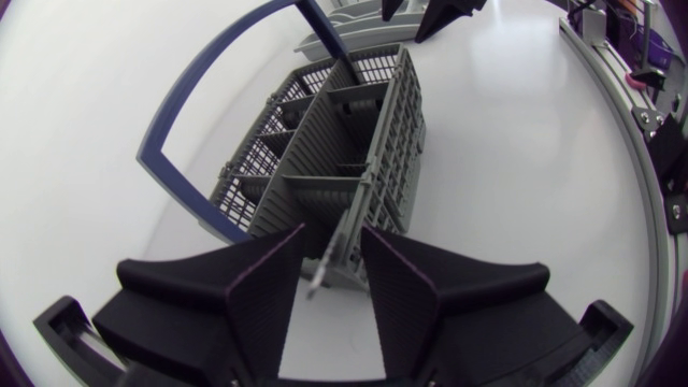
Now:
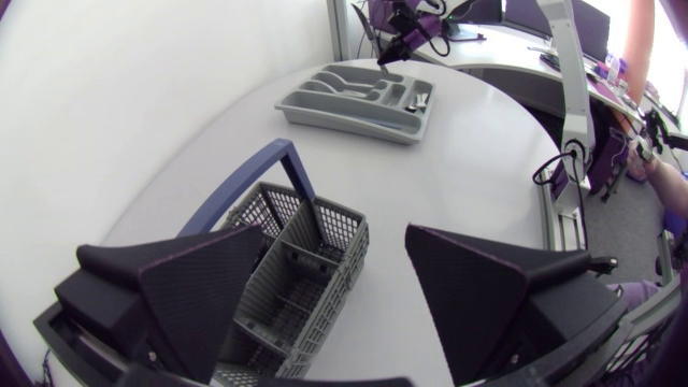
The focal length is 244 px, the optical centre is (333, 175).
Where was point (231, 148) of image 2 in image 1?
[264, 100]
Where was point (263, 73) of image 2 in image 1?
[275, 42]
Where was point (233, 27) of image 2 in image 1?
[232, 9]
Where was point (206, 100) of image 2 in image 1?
[228, 76]
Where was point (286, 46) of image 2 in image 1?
[288, 15]
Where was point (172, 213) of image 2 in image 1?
[218, 172]
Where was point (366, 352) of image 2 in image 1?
[463, 213]
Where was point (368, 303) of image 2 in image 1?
[445, 160]
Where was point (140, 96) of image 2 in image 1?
[162, 85]
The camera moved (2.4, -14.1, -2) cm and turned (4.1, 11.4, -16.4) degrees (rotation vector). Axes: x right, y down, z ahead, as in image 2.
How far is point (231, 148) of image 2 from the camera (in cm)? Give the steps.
Same point in image 1: (264, 100)
Lens distortion: too large to triangulate
Estimated depth ≈ 57.4 cm
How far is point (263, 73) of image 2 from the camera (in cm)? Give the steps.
Same point in image 1: (275, 42)
Lens distortion: too large to triangulate
Estimated depth ≈ 86.5 cm
